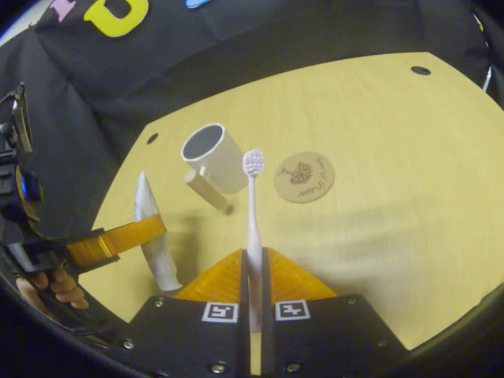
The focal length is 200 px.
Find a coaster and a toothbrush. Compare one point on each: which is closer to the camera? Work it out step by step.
Coaster: at (304, 173), depth ≈ 27.2 cm
Toothbrush: at (252, 159), depth ≈ 14.3 cm
Depths: 14.3 < 27.2
Answer: toothbrush
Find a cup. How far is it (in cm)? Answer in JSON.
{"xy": [218, 151], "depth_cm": 25.2}
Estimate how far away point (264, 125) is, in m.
0.41
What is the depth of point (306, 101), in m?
0.41
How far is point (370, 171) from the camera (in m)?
0.24
